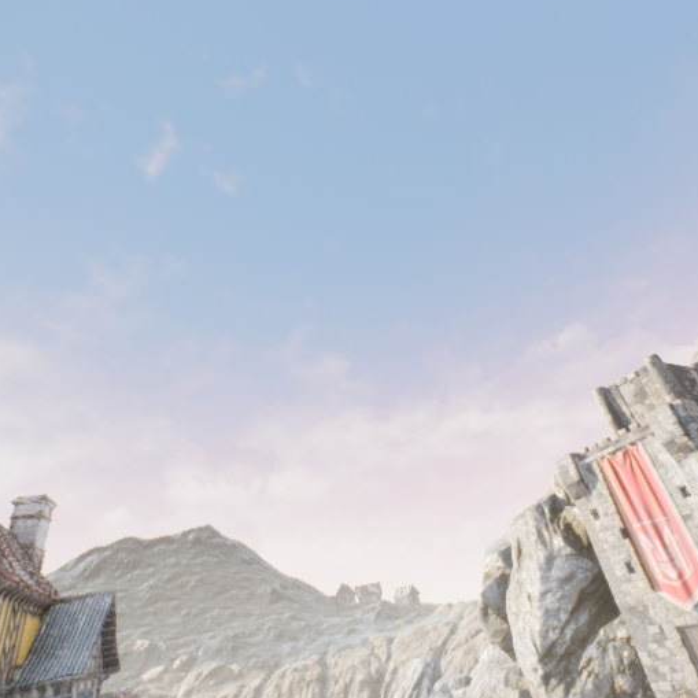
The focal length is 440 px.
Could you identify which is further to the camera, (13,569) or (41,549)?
(41,549)

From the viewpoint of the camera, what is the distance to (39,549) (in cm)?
2156

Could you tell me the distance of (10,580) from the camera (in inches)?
595

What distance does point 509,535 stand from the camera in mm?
40684

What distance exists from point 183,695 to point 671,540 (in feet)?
229

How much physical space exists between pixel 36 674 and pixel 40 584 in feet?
10.3

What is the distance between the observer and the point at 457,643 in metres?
61.2

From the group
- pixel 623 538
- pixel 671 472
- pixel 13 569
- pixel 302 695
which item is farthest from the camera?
pixel 302 695

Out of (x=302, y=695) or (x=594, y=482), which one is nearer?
(x=594, y=482)

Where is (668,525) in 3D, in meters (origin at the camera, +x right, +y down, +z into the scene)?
(18.30, 10.13, 24.13)

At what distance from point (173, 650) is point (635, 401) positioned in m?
86.4

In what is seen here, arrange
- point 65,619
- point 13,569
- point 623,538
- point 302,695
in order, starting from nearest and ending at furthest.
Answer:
1. point 13,569
2. point 65,619
3. point 623,538
4. point 302,695

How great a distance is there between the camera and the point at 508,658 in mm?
37858

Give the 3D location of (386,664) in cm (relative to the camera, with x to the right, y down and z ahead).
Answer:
(577, 4703, 6474)

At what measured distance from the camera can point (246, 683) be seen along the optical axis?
65.9m

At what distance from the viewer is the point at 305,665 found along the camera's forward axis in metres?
66.2

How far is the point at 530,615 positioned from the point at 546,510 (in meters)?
7.62

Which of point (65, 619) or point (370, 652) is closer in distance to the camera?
point (65, 619)

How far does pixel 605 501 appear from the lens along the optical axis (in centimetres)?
2782

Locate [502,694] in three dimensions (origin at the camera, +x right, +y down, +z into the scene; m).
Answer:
(12.58, 28.07, 34.83)

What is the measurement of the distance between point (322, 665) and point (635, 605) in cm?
5725

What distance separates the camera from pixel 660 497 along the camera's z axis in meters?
24.8

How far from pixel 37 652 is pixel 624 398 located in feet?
123
